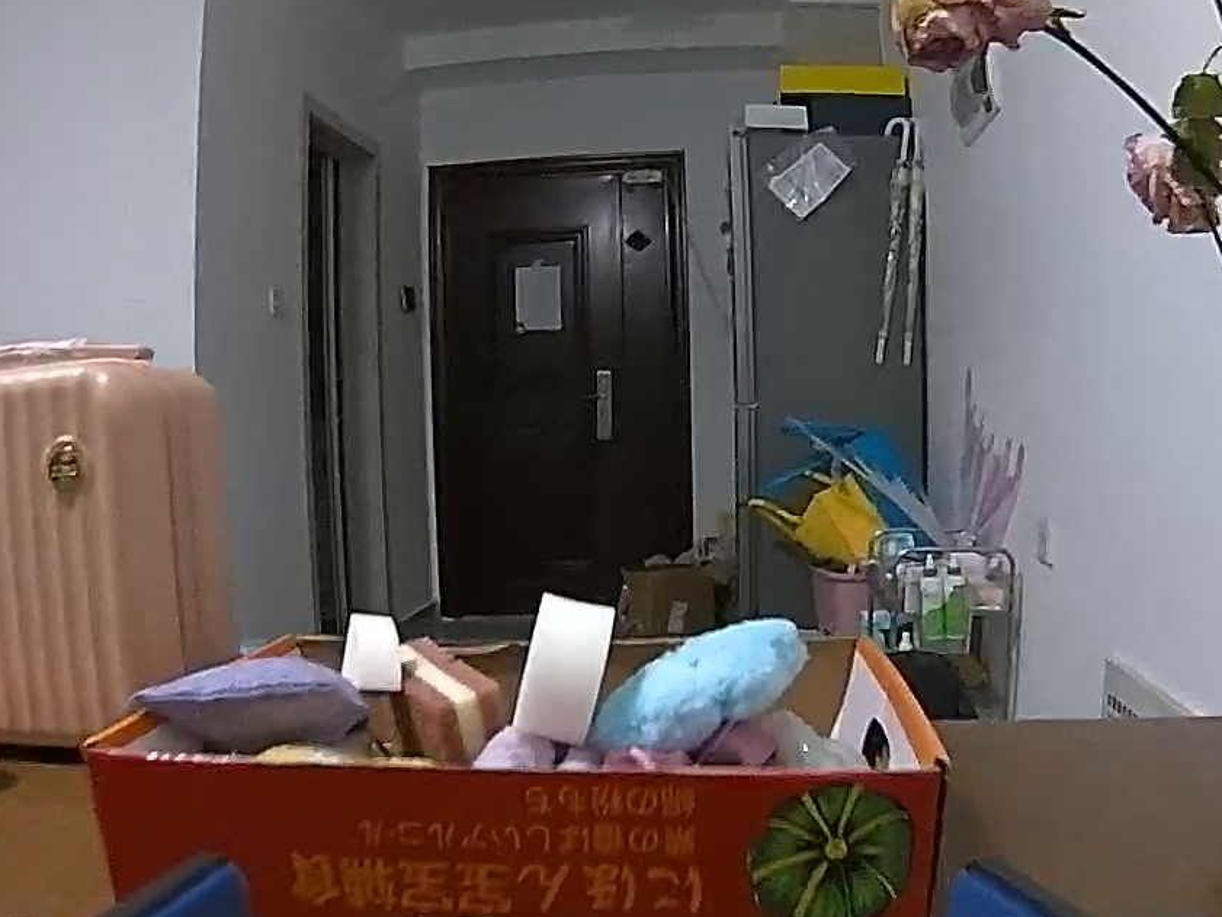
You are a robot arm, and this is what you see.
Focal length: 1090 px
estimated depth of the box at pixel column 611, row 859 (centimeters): 38.0
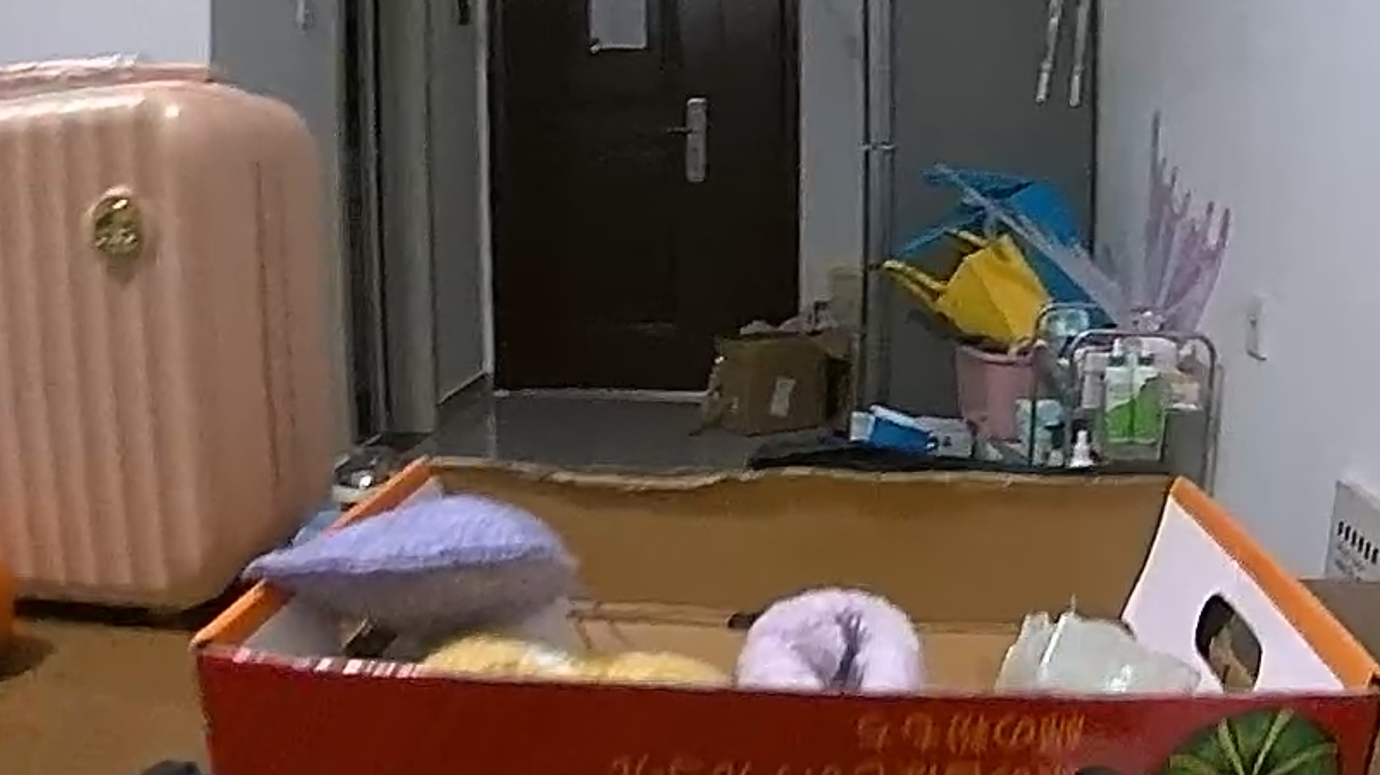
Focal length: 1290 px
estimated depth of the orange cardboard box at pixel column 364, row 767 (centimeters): 34.3
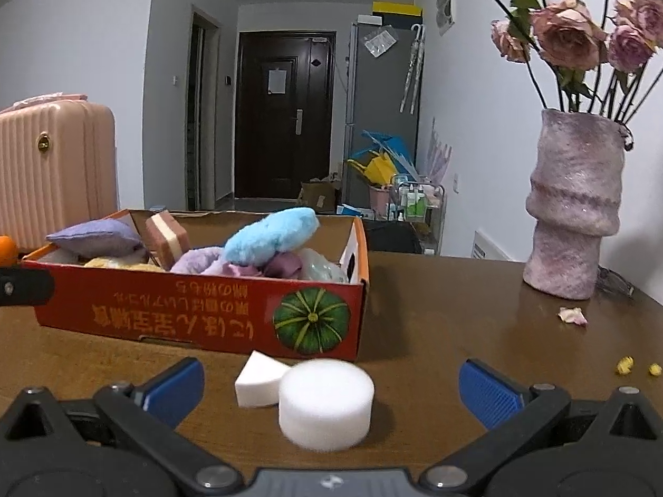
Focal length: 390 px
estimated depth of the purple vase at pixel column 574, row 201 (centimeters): 41.4
